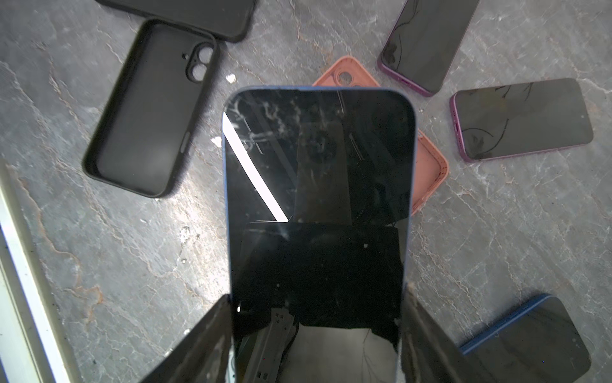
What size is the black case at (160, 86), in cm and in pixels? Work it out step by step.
Actual size ~ 15.3 cm
Edge pixels: (121, 187), (184, 28)
Size in the image = sqrt((184 - 121)**2 + (187 - 28)**2) = 171 px
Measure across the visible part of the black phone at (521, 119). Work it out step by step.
Actual size ~ 7.0 cm
Edge pixels: (517, 84), (526, 153)
Size in the image = sqrt((526 - 517)**2 + (153 - 84)**2) = 70 px
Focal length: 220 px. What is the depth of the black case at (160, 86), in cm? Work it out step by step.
Depth = focal length * actual size / size in the image = 220 * 15.3 / 171 = 19.7 cm
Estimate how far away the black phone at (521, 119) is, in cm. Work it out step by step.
Depth = focal length * actual size / size in the image = 220 * 7.0 / 70 = 22.0 cm
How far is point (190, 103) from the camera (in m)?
0.202
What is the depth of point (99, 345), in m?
0.177
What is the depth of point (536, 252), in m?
0.220
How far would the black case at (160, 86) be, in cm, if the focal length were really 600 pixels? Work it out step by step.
Depth = focal length * actual size / size in the image = 600 * 15.3 / 171 = 53.7 cm
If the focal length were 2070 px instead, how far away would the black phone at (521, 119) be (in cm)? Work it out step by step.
Depth = focal length * actual size / size in the image = 2070 * 7.0 / 70 = 207.0 cm
